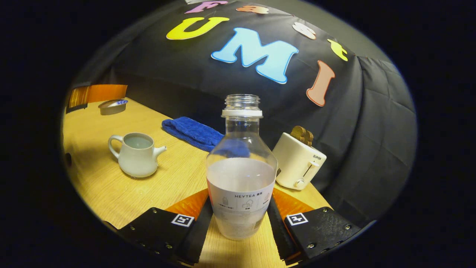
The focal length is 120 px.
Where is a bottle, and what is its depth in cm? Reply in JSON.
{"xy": [242, 162], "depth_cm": 7.8}
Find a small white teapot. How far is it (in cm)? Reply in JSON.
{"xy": [138, 155], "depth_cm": 13.1}
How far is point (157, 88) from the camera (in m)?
0.42
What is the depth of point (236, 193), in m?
0.07
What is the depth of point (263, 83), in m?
0.43
